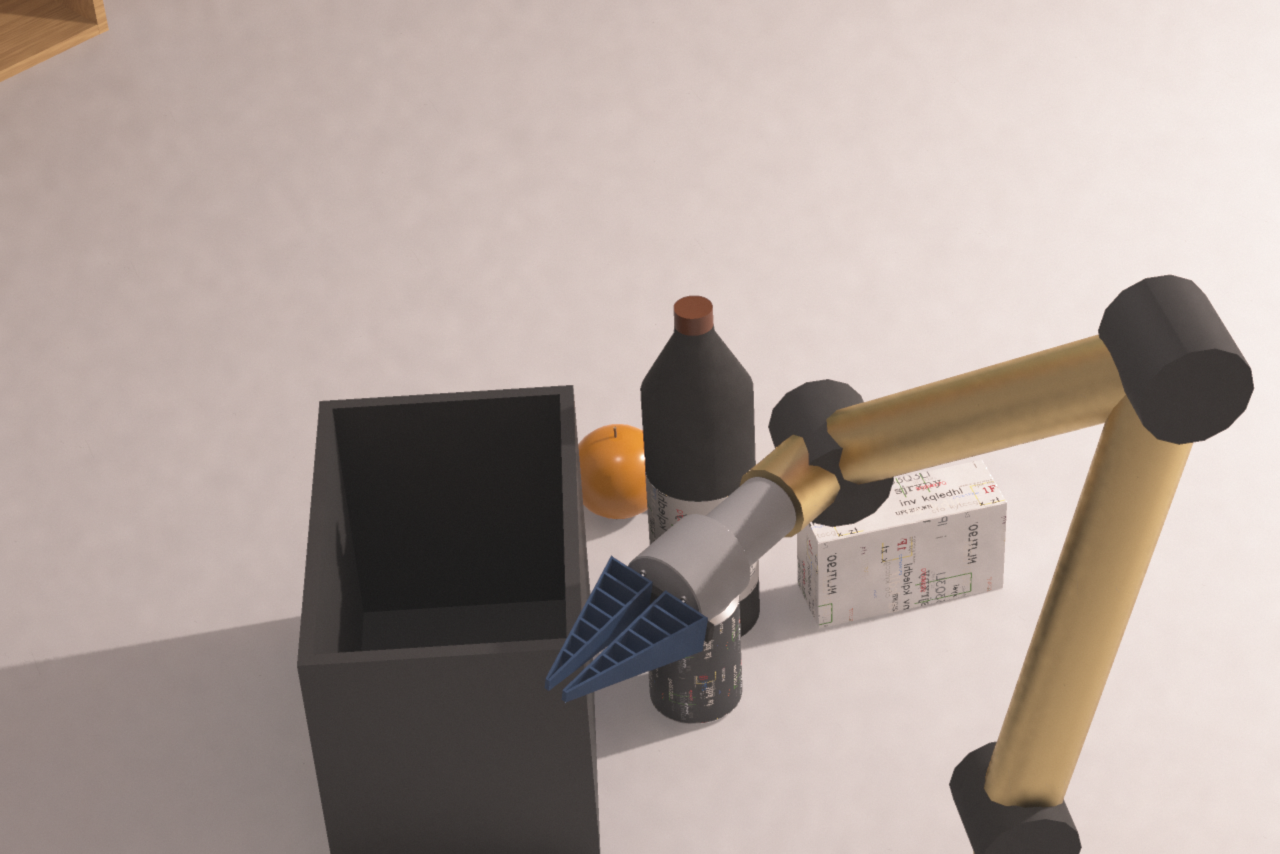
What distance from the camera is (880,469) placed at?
5.993ft

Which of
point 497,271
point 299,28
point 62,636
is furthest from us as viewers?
point 299,28

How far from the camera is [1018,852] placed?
182.9 centimetres

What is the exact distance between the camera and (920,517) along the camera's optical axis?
2166 mm

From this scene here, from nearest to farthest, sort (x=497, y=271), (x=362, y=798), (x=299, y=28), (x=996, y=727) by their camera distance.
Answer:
(x=362, y=798), (x=996, y=727), (x=497, y=271), (x=299, y=28)

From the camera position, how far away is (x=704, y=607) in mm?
1758

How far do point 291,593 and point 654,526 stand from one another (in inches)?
13.23

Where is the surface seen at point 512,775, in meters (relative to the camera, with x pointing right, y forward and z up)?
(-0.093, 1.961, -0.253)

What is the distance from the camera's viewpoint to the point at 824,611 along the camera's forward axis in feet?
7.206

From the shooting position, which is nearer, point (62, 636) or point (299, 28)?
point (62, 636)

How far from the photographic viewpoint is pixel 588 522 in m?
2.326

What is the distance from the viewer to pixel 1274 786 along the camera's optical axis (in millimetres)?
2048

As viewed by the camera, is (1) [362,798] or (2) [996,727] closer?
(1) [362,798]

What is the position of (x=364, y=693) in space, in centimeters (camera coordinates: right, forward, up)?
(-19.4, 190.4, -18.8)

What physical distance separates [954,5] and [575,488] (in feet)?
3.784

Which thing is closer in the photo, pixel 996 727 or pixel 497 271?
pixel 996 727

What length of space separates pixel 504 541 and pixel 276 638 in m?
0.208

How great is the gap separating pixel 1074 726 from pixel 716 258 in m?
0.941

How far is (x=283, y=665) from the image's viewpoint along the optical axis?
2205 mm

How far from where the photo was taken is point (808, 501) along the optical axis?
6.019 feet

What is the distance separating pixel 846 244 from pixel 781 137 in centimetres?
20.4

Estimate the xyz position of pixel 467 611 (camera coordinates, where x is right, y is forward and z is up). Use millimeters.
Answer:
(-143, 2241, -153)

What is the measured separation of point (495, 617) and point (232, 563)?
244mm
